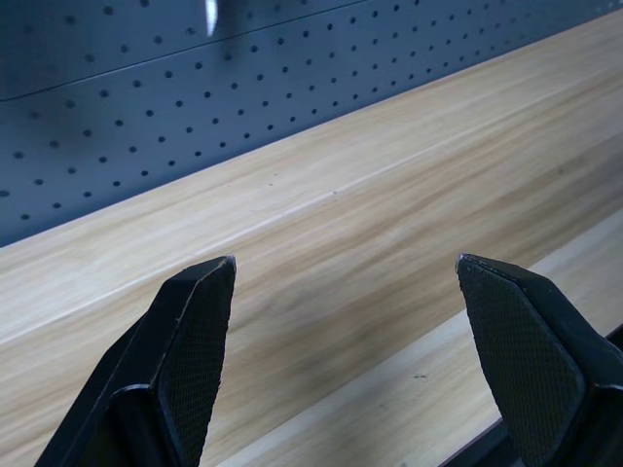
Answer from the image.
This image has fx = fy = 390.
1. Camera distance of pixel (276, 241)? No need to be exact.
around 0.28m
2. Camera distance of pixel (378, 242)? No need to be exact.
around 0.27m
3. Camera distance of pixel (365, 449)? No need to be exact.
around 0.18m
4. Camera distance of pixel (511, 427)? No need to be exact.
around 0.08m
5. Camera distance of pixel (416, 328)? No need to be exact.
around 0.23m
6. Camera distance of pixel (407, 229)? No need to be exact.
around 0.28m
